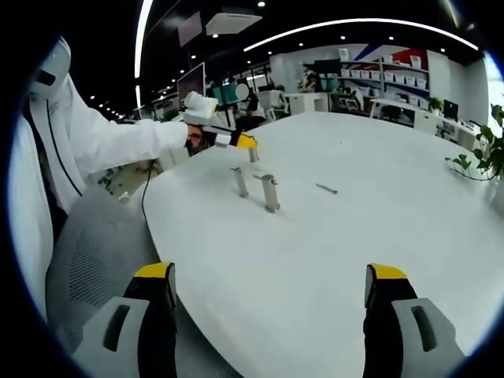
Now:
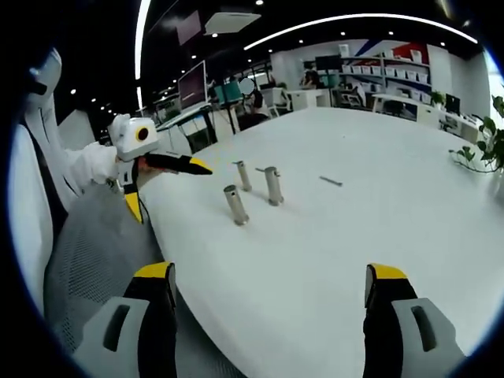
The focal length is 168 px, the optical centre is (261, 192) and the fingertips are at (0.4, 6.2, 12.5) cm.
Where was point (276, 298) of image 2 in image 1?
[272, 300]
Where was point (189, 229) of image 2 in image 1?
[187, 233]
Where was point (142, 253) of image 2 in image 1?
[138, 256]
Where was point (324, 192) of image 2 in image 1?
[321, 198]
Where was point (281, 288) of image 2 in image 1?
[277, 292]
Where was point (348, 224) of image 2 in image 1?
[343, 231]
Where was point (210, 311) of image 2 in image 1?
[208, 313]
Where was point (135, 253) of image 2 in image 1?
[131, 256]
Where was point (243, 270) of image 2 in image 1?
[241, 274]
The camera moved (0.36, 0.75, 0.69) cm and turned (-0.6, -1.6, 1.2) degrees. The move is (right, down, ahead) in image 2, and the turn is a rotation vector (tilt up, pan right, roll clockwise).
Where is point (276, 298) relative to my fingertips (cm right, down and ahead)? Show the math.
Same point in image 1: (272, 300)
Lens distortion: too large to triangulate
Estimated depth ≈ 15.7 cm
Right of the camera ≈ 1.6 cm
Down from the camera ≈ 11.5 cm
Offset = (right, down, depth) - fingertips = (1.6, 11.5, 15.7) - (0.4, 6.2, 12.5) = (1.2, 5.3, 3.2) cm
If I closed now, would that point be between the fingertips? no
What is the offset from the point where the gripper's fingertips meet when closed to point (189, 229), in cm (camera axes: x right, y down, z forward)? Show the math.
Same point in image 1: (187, 233)
Lens distortion: small
Without the rotation = (187, 233) rotated by (0.6, 1.6, -1.2) degrees = (194, 232)
Shift in x = 194 - 189 = 5 px, too small to triangulate
Estimated depth ≈ 28.0 cm
Right of the camera ≈ -13.1 cm
Down from the camera ≈ 6.7 cm
Offset = (right, down, depth) - fingertips = (-13.1, 6.7, 28.0) - (0.4, 6.2, 12.5) = (-13.5, 0.5, 15.5) cm
If I closed now, would that point be between the fingertips? no
